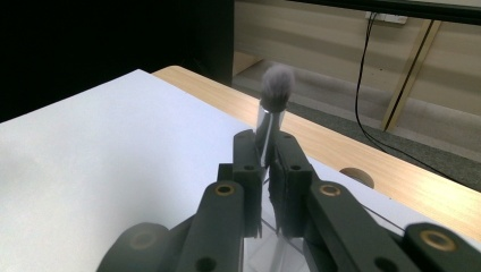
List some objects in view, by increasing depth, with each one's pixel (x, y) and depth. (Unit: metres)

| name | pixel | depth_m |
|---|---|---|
| white paper sheet | [76, 172] | 0.353 |
| white power strip | [380, 17] | 1.126 |
| black cable | [377, 143] | 1.402 |

